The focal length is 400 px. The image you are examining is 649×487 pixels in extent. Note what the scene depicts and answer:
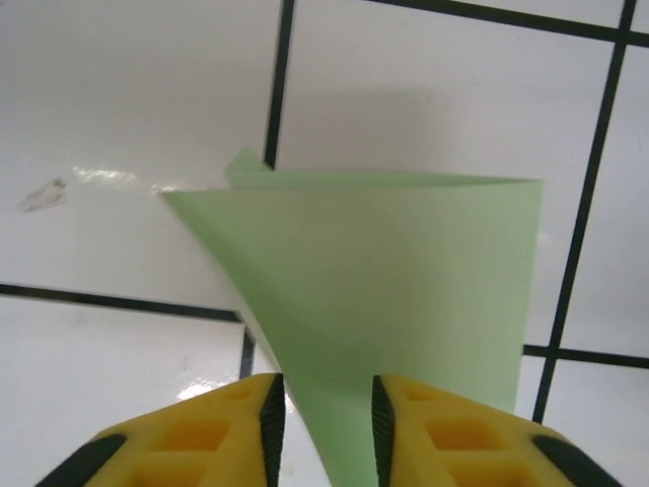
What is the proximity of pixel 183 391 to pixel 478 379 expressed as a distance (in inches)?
3.81

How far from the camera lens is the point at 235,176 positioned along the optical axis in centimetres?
12.0

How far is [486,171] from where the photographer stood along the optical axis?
0.12m

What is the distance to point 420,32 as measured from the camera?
0.382ft

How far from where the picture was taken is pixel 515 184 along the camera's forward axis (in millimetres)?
123

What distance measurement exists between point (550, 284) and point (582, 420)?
51 mm

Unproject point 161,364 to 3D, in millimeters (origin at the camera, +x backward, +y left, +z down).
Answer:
(-127, 51, 38)

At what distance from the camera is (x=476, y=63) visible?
11.8cm

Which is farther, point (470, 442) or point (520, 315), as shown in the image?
point (520, 315)

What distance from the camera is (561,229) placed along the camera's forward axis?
0.13 metres

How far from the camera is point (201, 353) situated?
127 millimetres

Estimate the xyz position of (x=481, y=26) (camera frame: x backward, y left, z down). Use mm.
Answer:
(-117, -47, -64)

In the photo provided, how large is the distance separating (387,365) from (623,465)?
0.09m

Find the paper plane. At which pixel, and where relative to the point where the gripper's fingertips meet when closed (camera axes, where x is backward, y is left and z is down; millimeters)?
(385, 284), offset (-31, -18, -22)

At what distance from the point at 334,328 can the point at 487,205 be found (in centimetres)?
6.1

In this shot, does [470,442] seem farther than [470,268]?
No

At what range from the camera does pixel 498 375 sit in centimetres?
13.3
